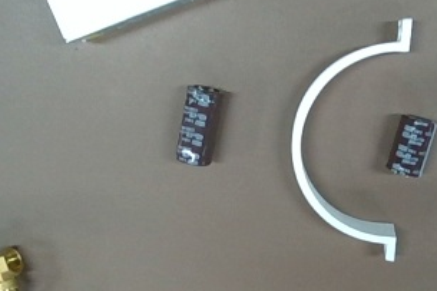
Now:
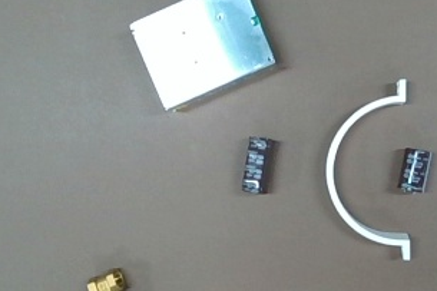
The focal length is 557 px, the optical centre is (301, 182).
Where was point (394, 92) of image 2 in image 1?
[395, 36]
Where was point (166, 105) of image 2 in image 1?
[67, 31]
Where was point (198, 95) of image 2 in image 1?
[112, 24]
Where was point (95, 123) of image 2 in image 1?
out of view
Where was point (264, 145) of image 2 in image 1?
[207, 100]
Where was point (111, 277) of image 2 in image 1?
[1, 260]
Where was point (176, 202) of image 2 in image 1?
[89, 167]
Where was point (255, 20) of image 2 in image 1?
out of view
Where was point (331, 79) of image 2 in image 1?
[307, 10]
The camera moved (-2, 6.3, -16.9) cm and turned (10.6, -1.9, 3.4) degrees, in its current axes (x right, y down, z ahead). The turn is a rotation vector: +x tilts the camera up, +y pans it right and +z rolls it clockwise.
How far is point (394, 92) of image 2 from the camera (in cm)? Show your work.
Match in image 1: (395, 36)
Lens distortion: small
Without the rotation = (395, 36) rotated by (-10.6, 1.9, -3.4) degrees = (405, 136)
Disparity in y = 136 - 92 = 44 px
Pixels from centre = 136 - 182 = -46 px
Depth = (focal length × move down - pixels from centre × move ahead) / disparity = (557 × 6.3 - (-46) × (-16.9)) / 44 = (3509.1 - 777.4) / 44 = 2731.7 / 44 = 62.1 cm
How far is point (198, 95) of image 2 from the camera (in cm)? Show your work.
Match in image 1: (112, 24)
Lens distortion: small
Without the rotation = (112, 24) rotated by (-10.6, 1.9, -3.4) degrees = (132, 142)
Disparity in x = 132 - 198 = -66 px
Pixels from centre = 132 - 301 = -169 px
Depth = (focal length × move right - pixels from centre × move ahead) / disparity = (557 × (-2) - (-169) × (-16.9)) / (-66) = (-1114 - 2856.1) / (-66) = -3970.1 / (-66) = 60.2 cm
